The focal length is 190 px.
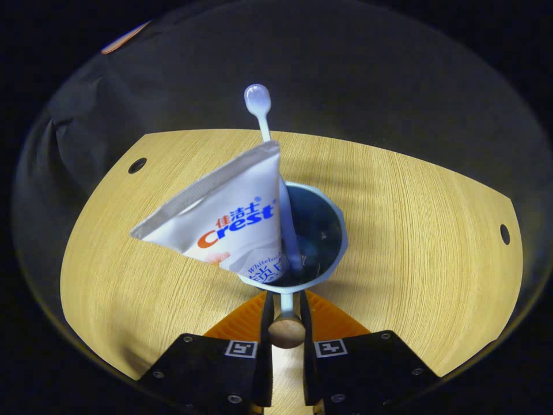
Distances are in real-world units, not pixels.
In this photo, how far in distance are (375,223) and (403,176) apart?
4.74 inches

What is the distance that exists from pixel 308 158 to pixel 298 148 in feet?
0.098

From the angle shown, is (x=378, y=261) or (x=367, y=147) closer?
(x=378, y=261)

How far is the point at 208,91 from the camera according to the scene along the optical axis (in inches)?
10.32

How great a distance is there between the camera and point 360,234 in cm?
20.1

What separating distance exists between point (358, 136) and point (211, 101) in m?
0.284

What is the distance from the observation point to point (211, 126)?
0.350 metres

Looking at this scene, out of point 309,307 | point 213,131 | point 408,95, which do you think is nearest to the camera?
point 309,307

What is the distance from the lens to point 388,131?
24.4cm

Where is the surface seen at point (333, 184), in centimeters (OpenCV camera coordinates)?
(7.8, -3.6, 24.5)

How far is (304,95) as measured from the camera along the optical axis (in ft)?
0.768

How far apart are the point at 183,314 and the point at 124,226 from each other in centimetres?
19.8

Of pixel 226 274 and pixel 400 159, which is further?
pixel 400 159

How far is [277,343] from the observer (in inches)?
3.13

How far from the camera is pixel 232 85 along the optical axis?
0.244 m

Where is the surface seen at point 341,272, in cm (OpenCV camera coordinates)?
(7.0, 7.9, 17.9)

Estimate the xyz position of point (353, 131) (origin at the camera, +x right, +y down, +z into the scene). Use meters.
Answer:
(0.130, -0.150, 0.273)

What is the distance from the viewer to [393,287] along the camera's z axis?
159 millimetres

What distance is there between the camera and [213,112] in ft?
1.019

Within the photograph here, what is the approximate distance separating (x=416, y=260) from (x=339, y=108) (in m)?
0.270

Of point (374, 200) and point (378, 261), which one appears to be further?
point (374, 200)

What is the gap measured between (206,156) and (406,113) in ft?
1.140

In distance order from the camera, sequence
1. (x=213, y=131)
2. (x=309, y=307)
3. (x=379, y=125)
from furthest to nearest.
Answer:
(x=213, y=131) > (x=379, y=125) > (x=309, y=307)
